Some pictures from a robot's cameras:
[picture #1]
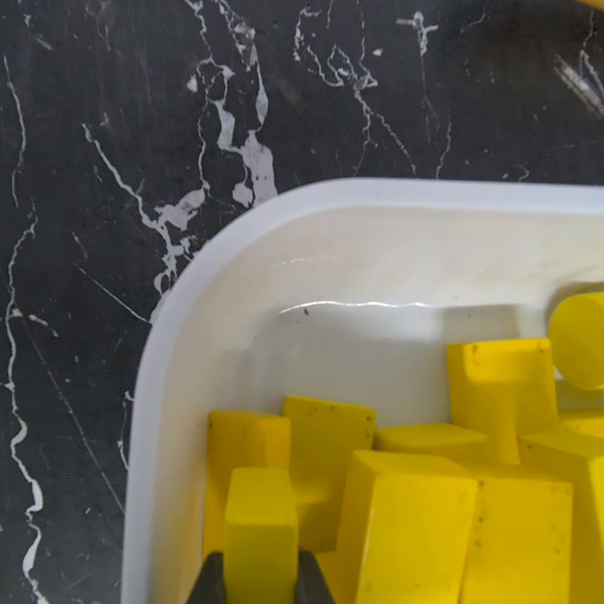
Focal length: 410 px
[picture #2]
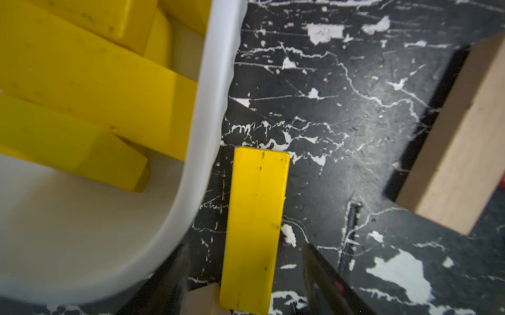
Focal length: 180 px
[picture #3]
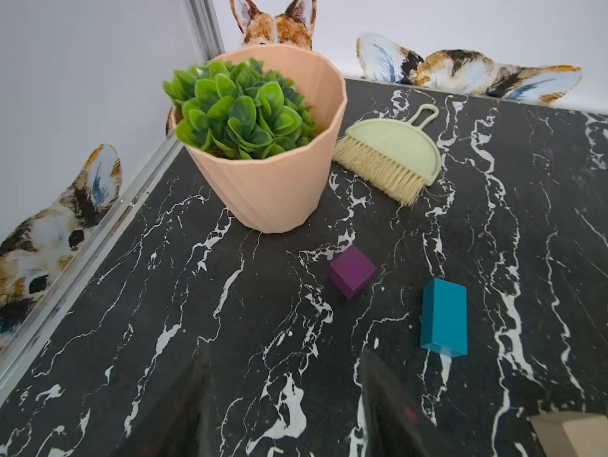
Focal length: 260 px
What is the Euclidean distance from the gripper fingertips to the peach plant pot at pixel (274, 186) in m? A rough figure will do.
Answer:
0.12 metres.
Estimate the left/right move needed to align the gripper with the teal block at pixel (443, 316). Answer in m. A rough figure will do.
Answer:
Right: 0.12 metres.
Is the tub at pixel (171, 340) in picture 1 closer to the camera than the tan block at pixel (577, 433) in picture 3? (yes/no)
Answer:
Yes.
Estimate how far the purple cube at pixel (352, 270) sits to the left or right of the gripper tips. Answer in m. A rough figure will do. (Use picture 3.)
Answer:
Right: 0.06 metres.
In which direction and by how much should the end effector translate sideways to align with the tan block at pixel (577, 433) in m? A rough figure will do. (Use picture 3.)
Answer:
Right: 0.18 metres.
